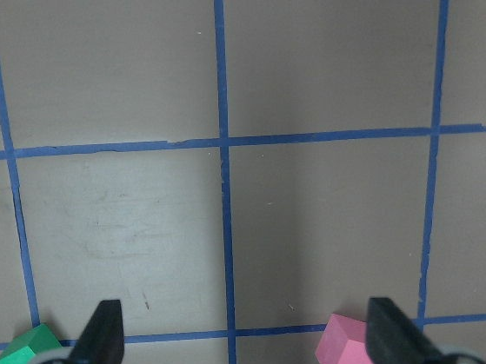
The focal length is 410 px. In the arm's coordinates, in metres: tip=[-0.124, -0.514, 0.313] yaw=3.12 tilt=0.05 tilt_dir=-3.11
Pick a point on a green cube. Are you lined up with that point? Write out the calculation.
Green cube: at (38, 339)
Where the gripper would land: (218, 185)
Gap right in the picture ≈ -0.214 m
Gap up in the picture ≈ -0.176 m
Picture right, in the arm's axes = (cos(yaw), sin(yaw)) = (cos(3.12), sin(3.12)) = (-1.000, 0.022)
Picture up, in the arm's axes = (-sin(yaw), cos(yaw)) = (-0.022, -1.000)
Move = gap right × picture right + gap up × picture up = -0.214 × (-1.000, 0.022) + (-0.176) × (-0.022, -1.000) = (0.218, 0.171) m
New position = tip + move = (-0.124, -0.514) + (0.218, 0.171) = (0.094, -0.343) m
Length of the move = √(0.218² + 0.171²) = 0.277 m
Lined up (within 0.02 m)? 0.277 ≥ 0.02, so no
